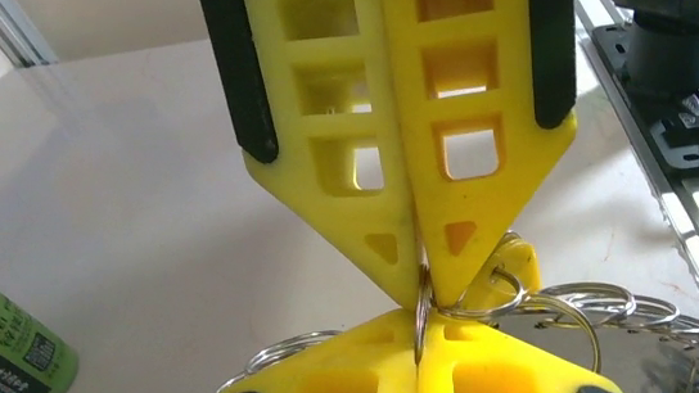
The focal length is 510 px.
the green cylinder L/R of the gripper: left
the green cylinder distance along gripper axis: 0.130 meters
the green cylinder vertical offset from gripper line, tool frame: 0.159 meters down
